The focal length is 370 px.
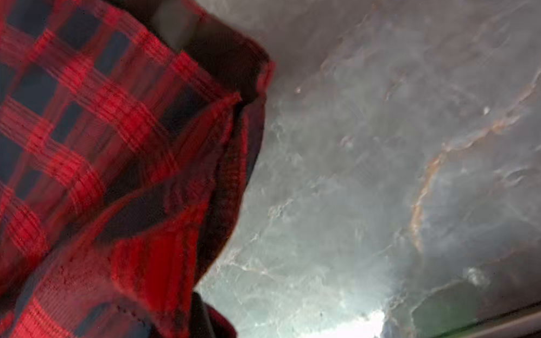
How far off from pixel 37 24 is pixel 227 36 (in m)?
0.23

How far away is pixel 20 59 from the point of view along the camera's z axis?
359 mm

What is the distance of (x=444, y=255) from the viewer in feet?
1.12

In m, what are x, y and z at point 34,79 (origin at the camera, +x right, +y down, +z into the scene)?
(-0.261, -0.091, 0.353)

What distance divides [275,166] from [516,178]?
175 mm

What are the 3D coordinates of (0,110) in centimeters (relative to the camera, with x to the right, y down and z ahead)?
(-31.0, -5.9, 36.0)

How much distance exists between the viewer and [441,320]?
344mm

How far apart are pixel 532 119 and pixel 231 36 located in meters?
0.24

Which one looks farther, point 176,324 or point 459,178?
point 459,178

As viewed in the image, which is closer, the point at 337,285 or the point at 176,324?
the point at 176,324

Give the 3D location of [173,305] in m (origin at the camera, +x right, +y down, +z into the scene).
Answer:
(-0.023, 0.029, 0.087)

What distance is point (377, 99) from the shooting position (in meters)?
0.35

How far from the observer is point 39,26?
36.1cm

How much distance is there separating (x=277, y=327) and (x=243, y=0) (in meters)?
0.29

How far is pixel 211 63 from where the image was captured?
0.36m

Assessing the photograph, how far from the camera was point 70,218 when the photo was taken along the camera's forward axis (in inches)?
13.84

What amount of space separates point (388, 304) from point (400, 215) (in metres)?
0.07

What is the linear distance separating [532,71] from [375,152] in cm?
12.4

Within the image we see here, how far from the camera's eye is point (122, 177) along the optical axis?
1.147ft

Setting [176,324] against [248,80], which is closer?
[176,324]

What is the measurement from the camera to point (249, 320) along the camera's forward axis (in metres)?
0.36
